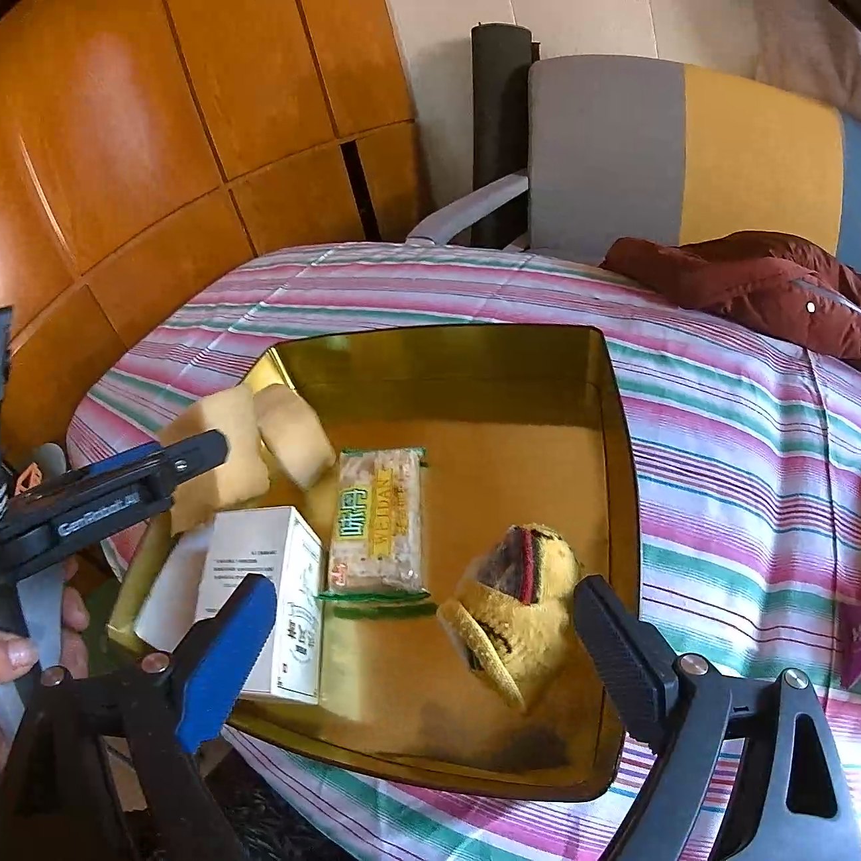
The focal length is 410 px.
Looking from the camera, where would a wedge on the yellow plush toy stop it from drifting sideways into the cracker packet @ (379, 523), right or left?
Left
Which way would a fan aimed from the yellow sponge block @ (293, 437) at the yellow plush toy push the air, left or right as seen by the camera?
Right
In a selfie-style mirrored version of this photo, is the white box @ (295, 607) on the left side?
No
Which image half, left or right, should the arm drop a lid in so it shares a side with the yellow sponge block @ (293, 437)?
Left
